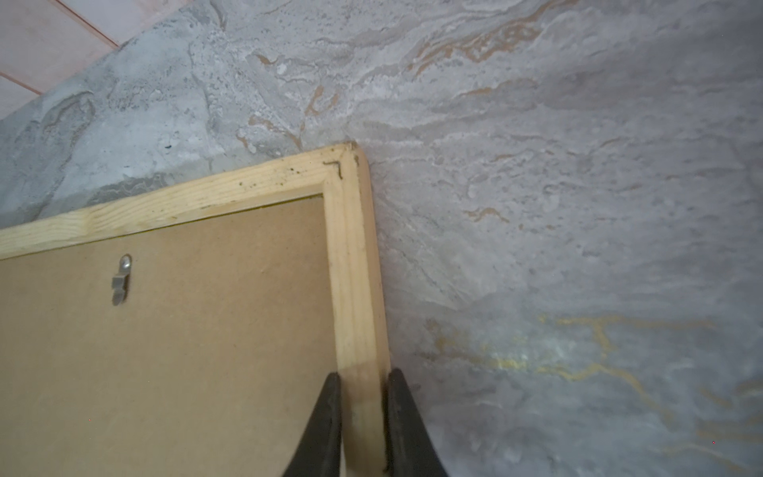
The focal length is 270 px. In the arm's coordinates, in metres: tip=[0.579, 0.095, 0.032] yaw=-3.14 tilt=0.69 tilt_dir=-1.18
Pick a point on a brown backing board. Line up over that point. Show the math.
Brown backing board: pixel (173, 383)
Where the gripper would land: (360, 386)
Gap right in the picture ~ -0.094 m
Gap up in the picture ~ -0.010 m
Picture right, in the arm's axes = (cos(yaw), sin(yaw)) = (cos(-3.14), sin(-3.14)) = (-1.000, -0.002)
Picture up, in the arm's axes = (-sin(yaw), cos(yaw)) = (0.002, -1.000)
Move = gap right * picture right + gap up * picture up = -0.094 * (-1.000, -0.002) + (-0.010) * (0.002, -1.000) = (0.094, 0.010) m
New position = tip + move = (0.579, 0.095) + (0.094, 0.010) = (0.673, 0.105) m
Length of the move = sqrt(0.094**2 + 0.010**2) = 0.095 m
Lined up already (within 0.02 m)? 0.095 >= 0.02, so no
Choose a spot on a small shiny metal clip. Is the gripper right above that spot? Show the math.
Small shiny metal clip: pixel (125, 262)
Where the gripper would land: (360, 386)
Gap right in the picture ~ -0.133 m
Gap up in the picture ~ 0.044 m
Picture right, in the arm's axes = (cos(yaw), sin(yaw)) = (cos(-3.14), sin(-3.14)) = (-1.000, -0.002)
Picture up, in the arm's axes = (-sin(yaw), cos(yaw)) = (0.002, -1.000)
Move = gap right * picture right + gap up * picture up = -0.133 * (-1.000, -0.002) + 0.044 * (0.002, -1.000) = (0.133, -0.044) m
New position = tip + move = (0.579, 0.095) + (0.133, -0.044) = (0.712, 0.051) m
Length of the move = sqrt(0.133**2 + (-0.044)**2) = 0.140 m
Lined up (within 0.02 m)? 0.140 >= 0.02, so no
